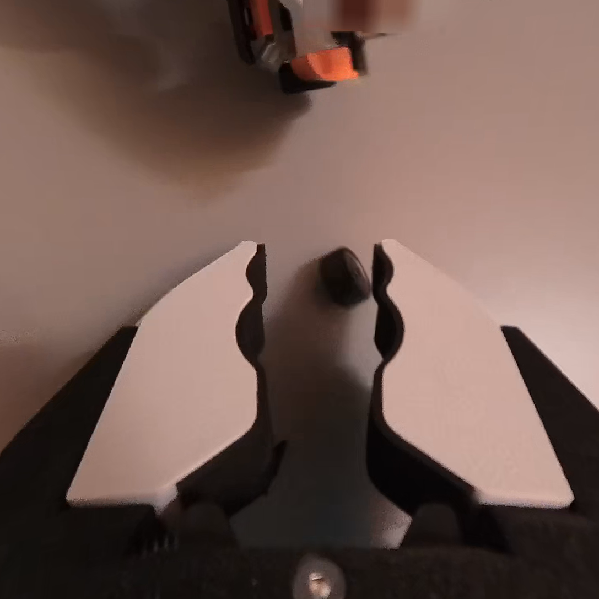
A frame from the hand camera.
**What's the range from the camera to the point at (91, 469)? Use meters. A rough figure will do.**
0.07 meters

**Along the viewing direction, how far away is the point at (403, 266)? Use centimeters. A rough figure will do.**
11 centimeters

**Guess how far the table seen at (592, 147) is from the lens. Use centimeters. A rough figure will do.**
17 centimeters

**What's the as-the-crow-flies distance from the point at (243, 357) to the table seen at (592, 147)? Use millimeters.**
174 millimeters

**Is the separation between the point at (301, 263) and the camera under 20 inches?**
yes

